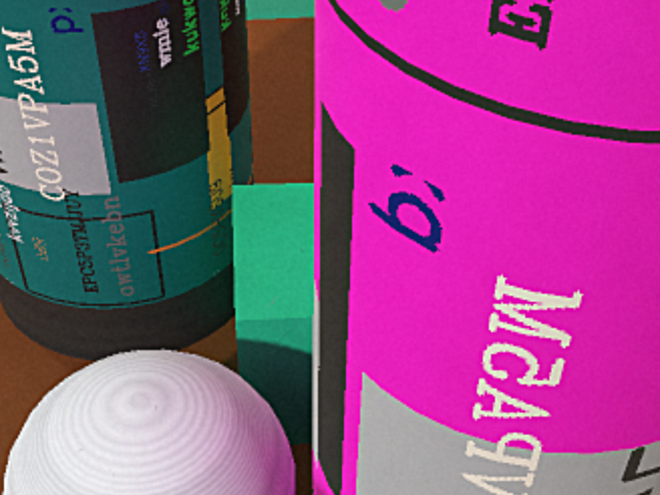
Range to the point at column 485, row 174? 8.3 centimetres
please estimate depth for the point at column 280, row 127 26.3 centimetres
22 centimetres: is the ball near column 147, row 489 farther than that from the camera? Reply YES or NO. NO
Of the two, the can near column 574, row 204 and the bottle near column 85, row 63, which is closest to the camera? the can
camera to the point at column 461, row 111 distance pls 8.1 centimetres
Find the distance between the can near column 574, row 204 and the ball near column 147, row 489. 8.0 centimetres
